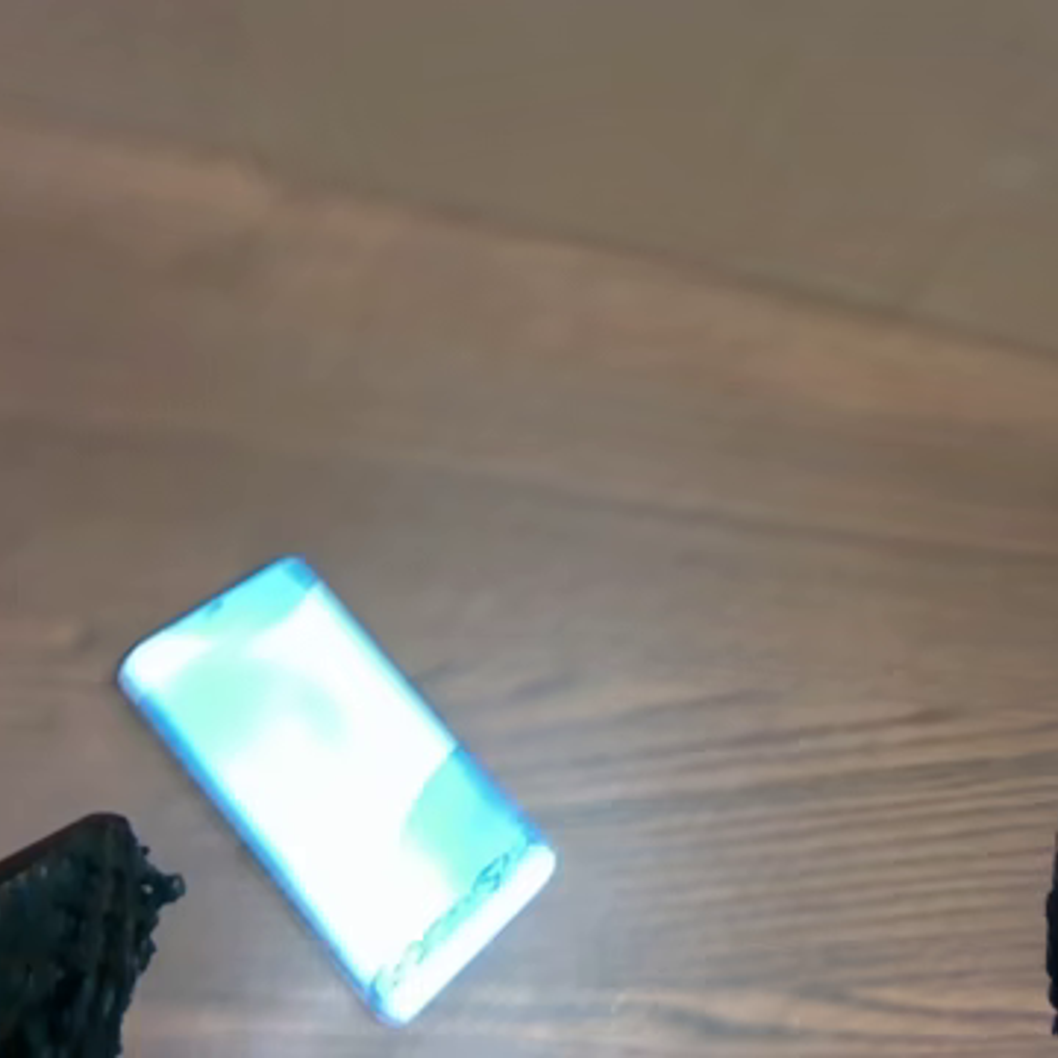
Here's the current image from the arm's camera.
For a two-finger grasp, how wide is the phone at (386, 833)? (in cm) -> Roughly 7.5 centimetres.
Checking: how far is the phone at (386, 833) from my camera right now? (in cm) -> Roughly 33.3 centimetres.
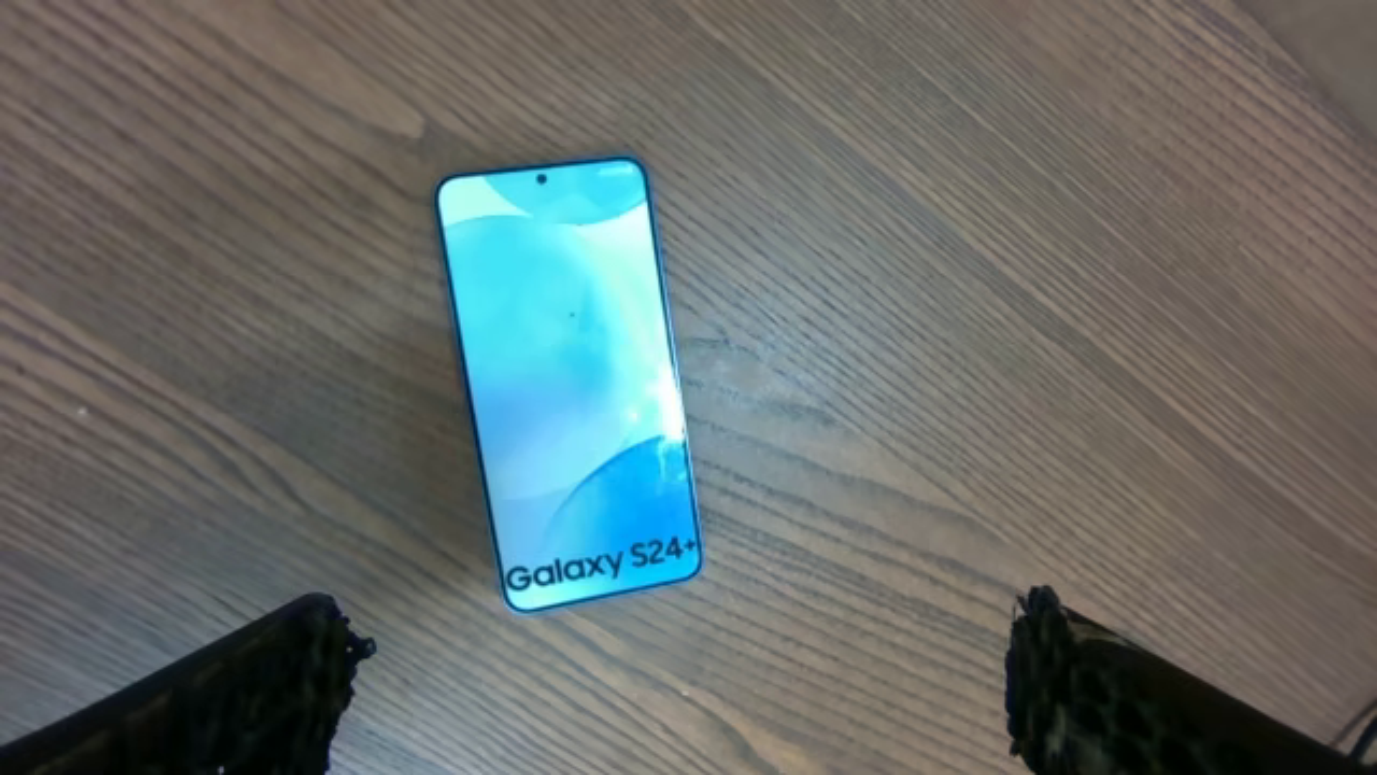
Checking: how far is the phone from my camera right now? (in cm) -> Roughly 24.5 centimetres.
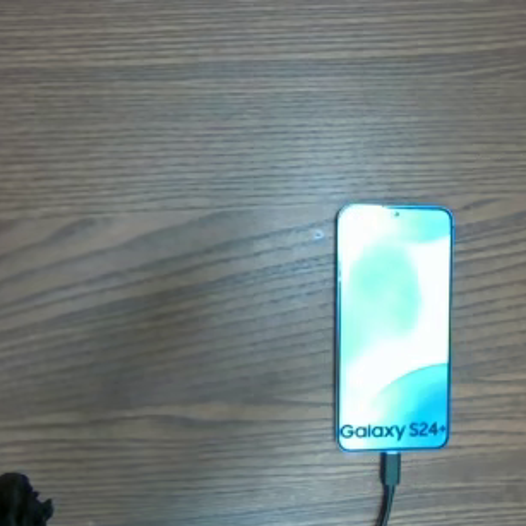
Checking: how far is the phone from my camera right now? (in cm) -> Roughly 35.6 centimetres.
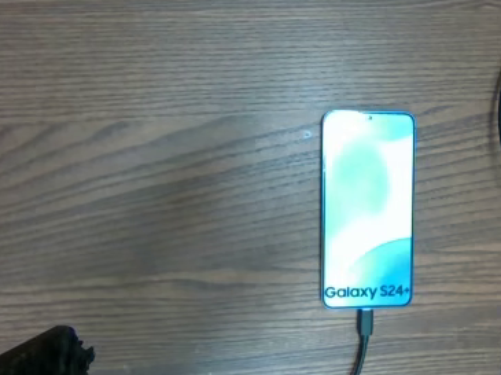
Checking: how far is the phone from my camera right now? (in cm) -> Roughly 35.5 centimetres.
